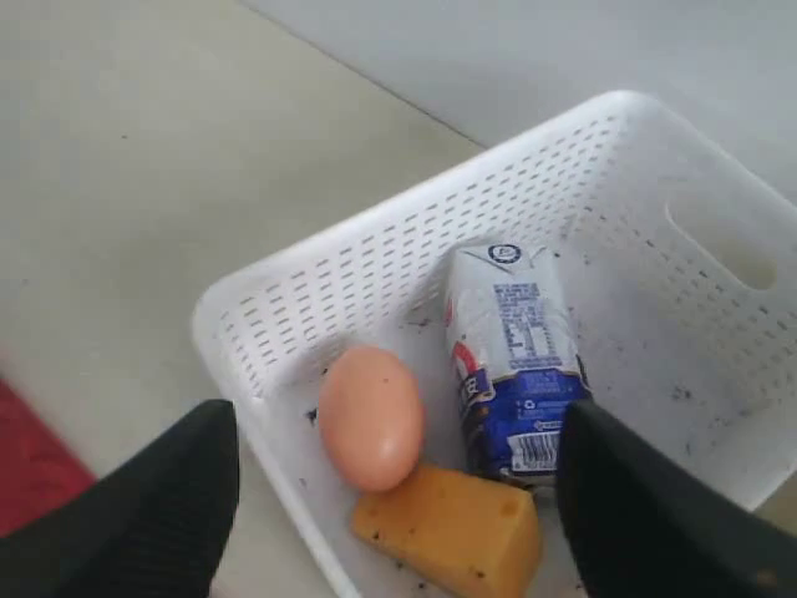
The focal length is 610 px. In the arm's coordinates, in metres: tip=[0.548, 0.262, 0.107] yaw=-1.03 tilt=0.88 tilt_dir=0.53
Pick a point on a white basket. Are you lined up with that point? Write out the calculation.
White basket: at (615, 183)
Spot straight below the gripper: (387, 530)
Offset right in the picture ≈ 0.105 m
Offset up in the picture ≈ 0.152 m
Picture right, in the arm's axes = (cos(yaw), sin(yaw)) = (cos(-1.03), sin(-1.03)) = (0.515, -0.857)
Picture up, in the arm's axes = (-sin(yaw), cos(yaw)) = (0.857, 0.515)
Move = offset right × picture right + offset up × picture up = 0.105 × (0.515, -0.857) + 0.152 × (0.857, 0.515) = (0.184, -0.012) m
Goal = tip + move = (0.548, 0.262) + (0.184, -0.012) = (0.732, 0.250) m
Distance to move = √(0.184² + (-0.012)²) = 0.184 m
Lined up (within 0.02 m)? 0.184 ≥ 0.02, so no
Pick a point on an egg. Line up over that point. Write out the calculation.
Egg: at (369, 401)
Spot straight below the gripper: (387, 530)
Offset right in the picture ≈ -0.008 m
Offset up in the picture ≈ 0.040 m
Picture right, in the arm's axes = (cos(yaw), sin(yaw)) = (cos(-1.03), sin(-1.03)) = (0.515, -0.857)
Picture up, in the arm's axes = (-sin(yaw), cos(yaw)) = (0.857, 0.515)
Move = offset right × picture right + offset up × picture up = -0.008 × (0.515, -0.857) + 0.040 × (0.857, 0.515) = (0.030, 0.027) m
Goal = tip + move = (0.548, 0.262) + (0.030, 0.027) = (0.578, 0.289) m
Distance to move = √(0.030² + 0.027²) = 0.040 m
Lined up already (within 0.02 m)? 0.040 ≥ 0.02, so no
